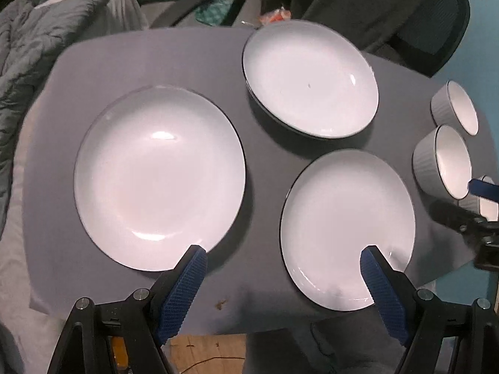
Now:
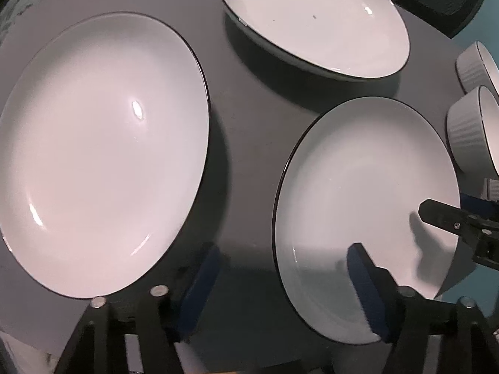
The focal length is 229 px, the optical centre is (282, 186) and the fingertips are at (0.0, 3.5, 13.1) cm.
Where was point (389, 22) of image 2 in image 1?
[366, 85]
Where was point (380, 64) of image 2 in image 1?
[354, 122]
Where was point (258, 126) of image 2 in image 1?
[270, 169]
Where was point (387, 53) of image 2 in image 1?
[361, 111]
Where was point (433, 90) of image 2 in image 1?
[404, 131]
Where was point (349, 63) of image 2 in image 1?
[332, 122]
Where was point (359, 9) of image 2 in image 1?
[344, 76]
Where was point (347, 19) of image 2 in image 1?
[334, 86]
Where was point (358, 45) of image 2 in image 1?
[339, 108]
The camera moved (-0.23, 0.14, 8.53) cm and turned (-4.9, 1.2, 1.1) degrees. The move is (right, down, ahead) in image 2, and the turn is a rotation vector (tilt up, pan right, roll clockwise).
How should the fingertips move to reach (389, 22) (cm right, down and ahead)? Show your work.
Match in image 1: (366, 85)
Lens distortion: too large to triangulate
Depth by eye ≈ 15.4 cm
Right of the camera ≈ 10.0 cm
Down from the camera ≈ -15.1 cm
Offset = (right, down, depth) − fingertips = (10.0, -15.1, 15.4) − (0.0, 3.5, 13.1) = (10.0, -18.6, 2.3) cm
Would the fingertips close on that exact spot? no
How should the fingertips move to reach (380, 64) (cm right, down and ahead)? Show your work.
Match in image 1: (354, 122)
Lens distortion: too large to triangulate
Depth by eye ≈ 14.0 cm
Right of the camera ≈ 7.2 cm
Down from the camera ≈ -9.0 cm
Offset = (right, down, depth) − fingertips = (7.2, -9.0, 14.0) − (0.0, 3.5, 13.1) = (7.2, -12.5, 0.9) cm
Would the fingertips close on that exact spot? no
